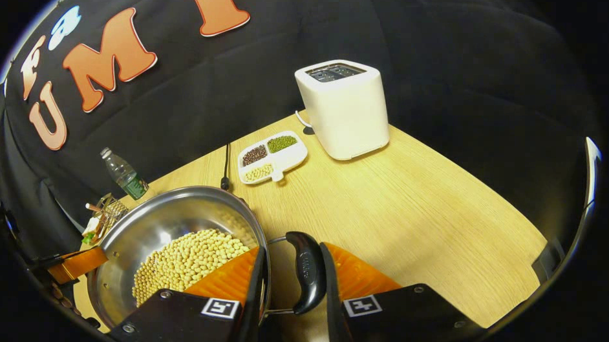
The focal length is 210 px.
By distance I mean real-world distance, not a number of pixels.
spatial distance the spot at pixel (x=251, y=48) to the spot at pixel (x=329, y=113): 44.9 centimetres
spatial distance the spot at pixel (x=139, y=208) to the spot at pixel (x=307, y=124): 43.9 centimetres
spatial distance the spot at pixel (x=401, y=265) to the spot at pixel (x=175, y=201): 29.5 centimetres
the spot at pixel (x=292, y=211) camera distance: 32.9 centimetres
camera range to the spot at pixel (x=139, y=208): 22.1 centimetres
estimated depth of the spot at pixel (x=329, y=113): 30.0 centimetres
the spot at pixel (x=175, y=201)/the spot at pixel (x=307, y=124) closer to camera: The spot at pixel (x=175, y=201)
